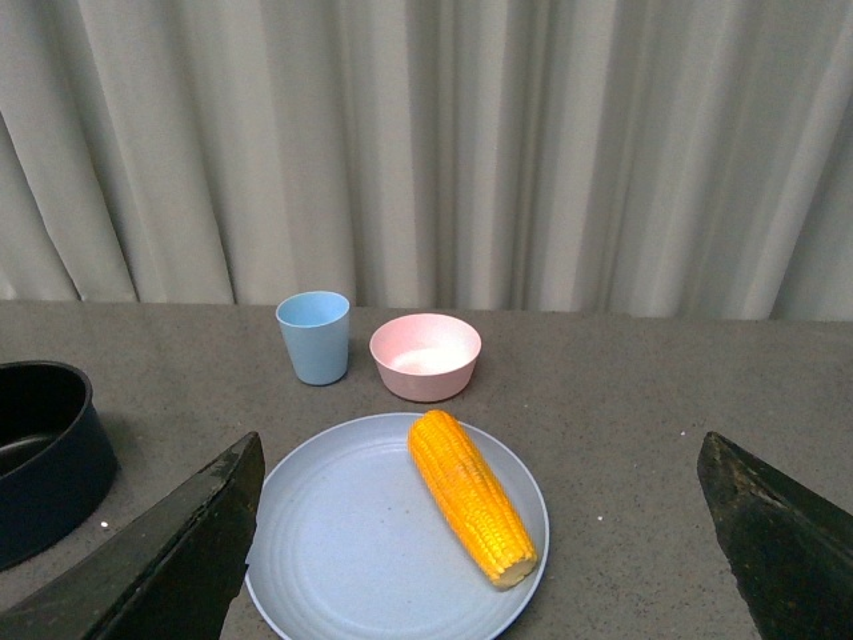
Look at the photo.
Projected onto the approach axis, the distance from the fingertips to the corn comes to 18.5 cm.
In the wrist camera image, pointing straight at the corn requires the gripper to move down.
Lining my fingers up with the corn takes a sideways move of 2.7 cm to the right.
